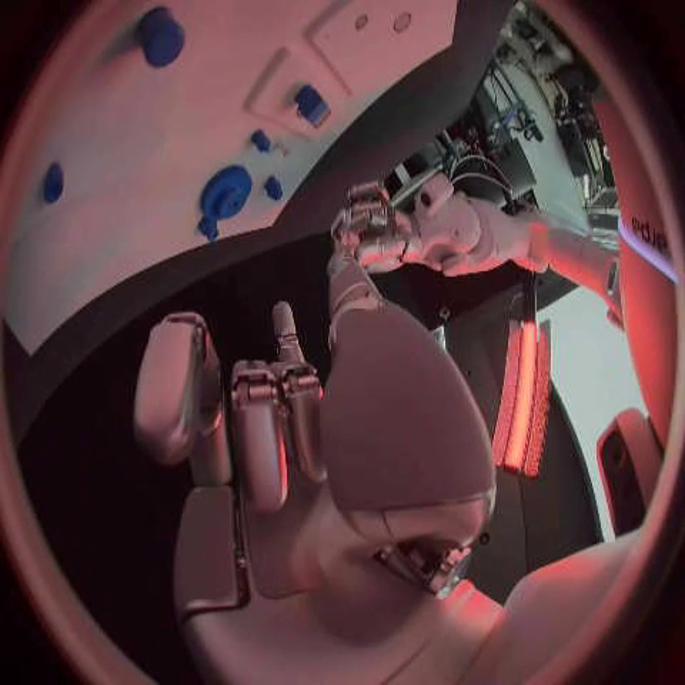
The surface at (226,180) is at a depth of 14.7 cm.
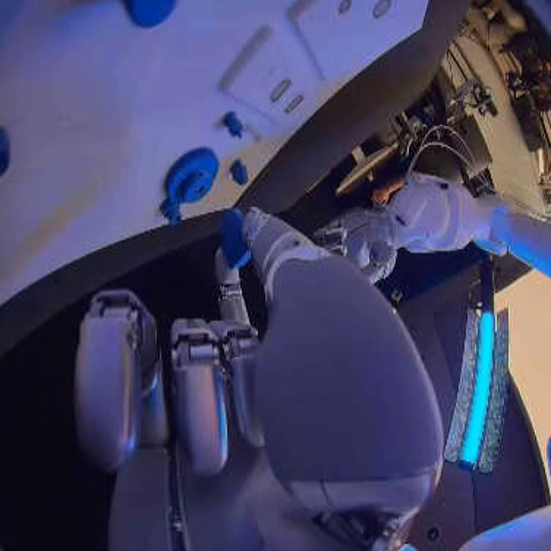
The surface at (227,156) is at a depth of 22.0 cm.
